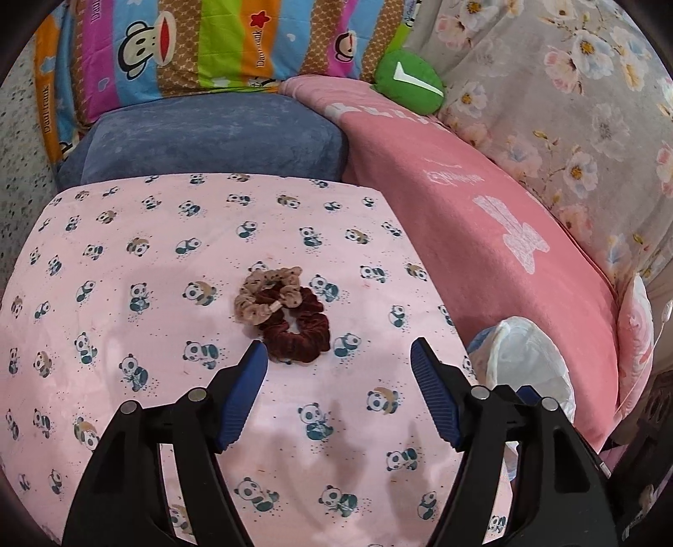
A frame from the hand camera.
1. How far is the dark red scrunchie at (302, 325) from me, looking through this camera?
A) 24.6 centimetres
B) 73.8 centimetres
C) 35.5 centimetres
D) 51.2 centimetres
A
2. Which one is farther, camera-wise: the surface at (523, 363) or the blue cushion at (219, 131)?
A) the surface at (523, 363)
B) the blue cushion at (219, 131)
B
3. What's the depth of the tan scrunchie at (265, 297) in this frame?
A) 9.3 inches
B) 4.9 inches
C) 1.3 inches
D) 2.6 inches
A
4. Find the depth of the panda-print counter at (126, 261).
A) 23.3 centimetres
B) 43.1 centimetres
A
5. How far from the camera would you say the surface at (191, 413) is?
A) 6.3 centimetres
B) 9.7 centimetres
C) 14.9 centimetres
A
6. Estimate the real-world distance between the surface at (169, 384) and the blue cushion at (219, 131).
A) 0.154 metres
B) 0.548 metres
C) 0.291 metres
B
